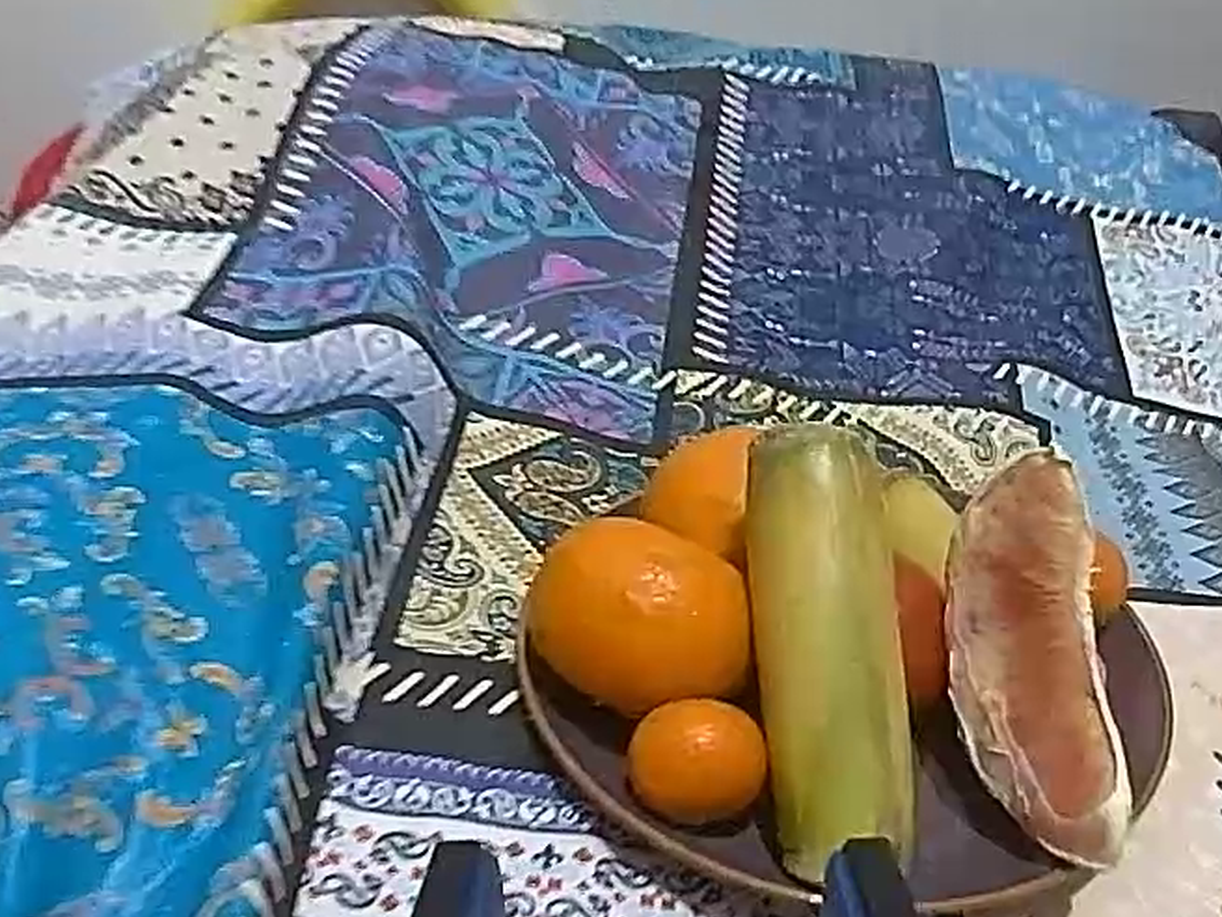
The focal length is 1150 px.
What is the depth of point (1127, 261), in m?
0.562
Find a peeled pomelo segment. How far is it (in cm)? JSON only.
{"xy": [1023, 664], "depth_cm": 28.2}
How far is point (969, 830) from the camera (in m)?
0.296
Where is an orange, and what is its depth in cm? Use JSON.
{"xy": [630, 614], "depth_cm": 28.3}
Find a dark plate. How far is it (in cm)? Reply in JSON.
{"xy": [971, 858], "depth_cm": 28.3}
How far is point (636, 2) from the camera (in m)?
1.257
